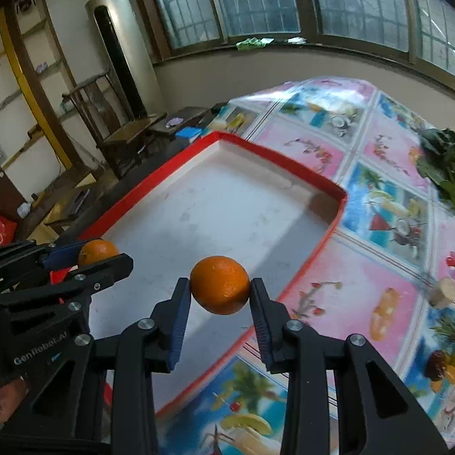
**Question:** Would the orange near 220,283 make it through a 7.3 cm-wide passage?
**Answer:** yes

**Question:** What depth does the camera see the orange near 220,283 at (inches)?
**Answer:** roughly 4.3 in

